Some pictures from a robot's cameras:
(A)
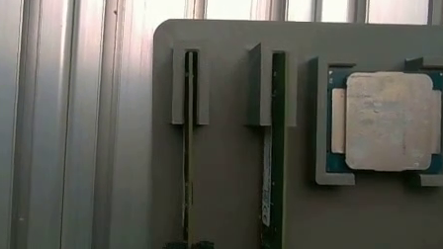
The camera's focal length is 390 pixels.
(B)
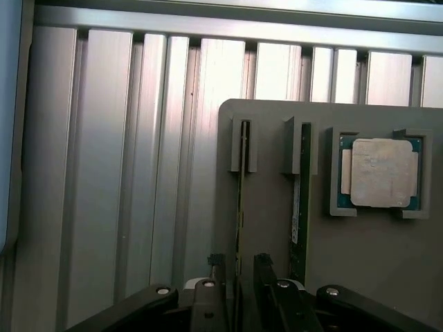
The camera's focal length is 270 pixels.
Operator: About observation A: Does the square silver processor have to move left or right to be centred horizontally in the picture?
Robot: Left.
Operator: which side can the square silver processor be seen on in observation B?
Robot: Right.
